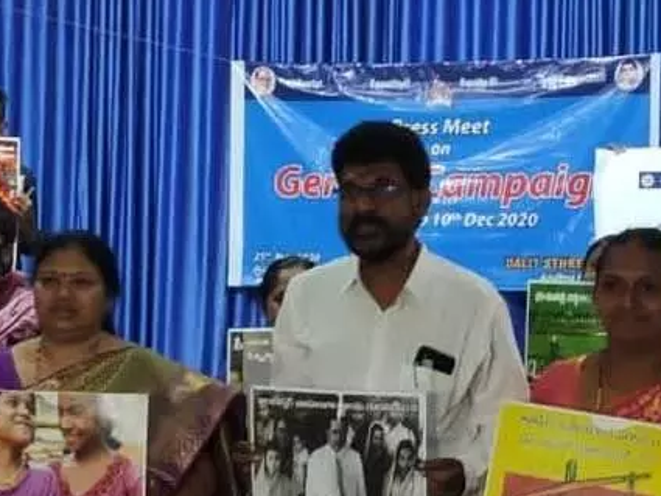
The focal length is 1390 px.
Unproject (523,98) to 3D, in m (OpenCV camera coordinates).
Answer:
(0.86, -0.66, 6.18)

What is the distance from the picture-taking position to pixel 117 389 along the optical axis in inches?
96.6

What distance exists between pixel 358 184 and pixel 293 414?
0.41m

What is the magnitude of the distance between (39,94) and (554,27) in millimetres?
2537

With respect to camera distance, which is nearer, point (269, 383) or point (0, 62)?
point (269, 383)

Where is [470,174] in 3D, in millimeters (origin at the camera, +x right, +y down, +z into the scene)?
(629, -328, 6243)

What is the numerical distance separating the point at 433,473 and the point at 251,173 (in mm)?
4437

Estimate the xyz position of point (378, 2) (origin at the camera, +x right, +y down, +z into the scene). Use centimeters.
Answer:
(23, -115, 651)

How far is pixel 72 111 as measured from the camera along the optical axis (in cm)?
689

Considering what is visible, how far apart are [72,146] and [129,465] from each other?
4.71m

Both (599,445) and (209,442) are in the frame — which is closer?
(599,445)

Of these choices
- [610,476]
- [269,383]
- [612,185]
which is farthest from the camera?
[612,185]

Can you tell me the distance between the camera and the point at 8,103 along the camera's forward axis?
6949 millimetres

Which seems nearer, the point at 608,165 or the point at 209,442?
the point at 209,442

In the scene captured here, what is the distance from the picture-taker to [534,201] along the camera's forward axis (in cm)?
614

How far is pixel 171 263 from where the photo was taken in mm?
6704

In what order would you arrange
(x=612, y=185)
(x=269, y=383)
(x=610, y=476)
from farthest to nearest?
(x=612, y=185) → (x=269, y=383) → (x=610, y=476)

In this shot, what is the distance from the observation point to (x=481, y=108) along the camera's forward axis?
6.24 meters

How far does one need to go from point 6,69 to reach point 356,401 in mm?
5142

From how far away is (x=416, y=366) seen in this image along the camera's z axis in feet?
7.62

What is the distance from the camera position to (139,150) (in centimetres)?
680

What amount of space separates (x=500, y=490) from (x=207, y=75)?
4.81m

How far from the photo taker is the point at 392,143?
2371mm
